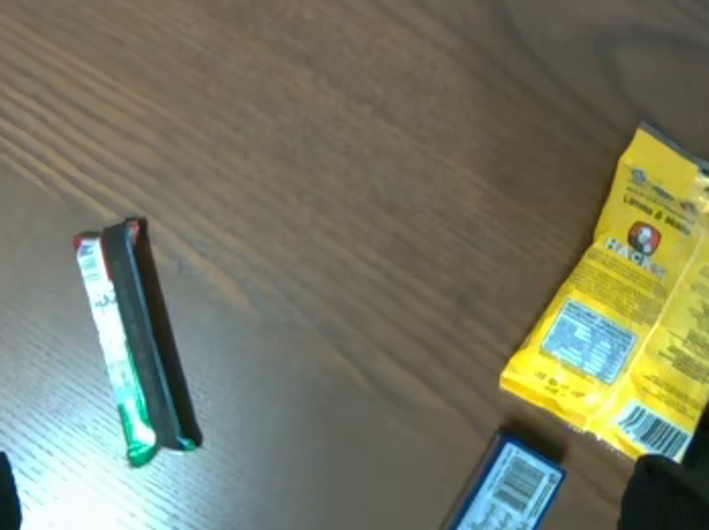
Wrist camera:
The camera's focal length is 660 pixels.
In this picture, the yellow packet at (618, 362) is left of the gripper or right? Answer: right
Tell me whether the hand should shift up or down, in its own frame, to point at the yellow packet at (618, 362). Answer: down
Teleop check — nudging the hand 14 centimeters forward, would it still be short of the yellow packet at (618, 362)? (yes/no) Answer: yes
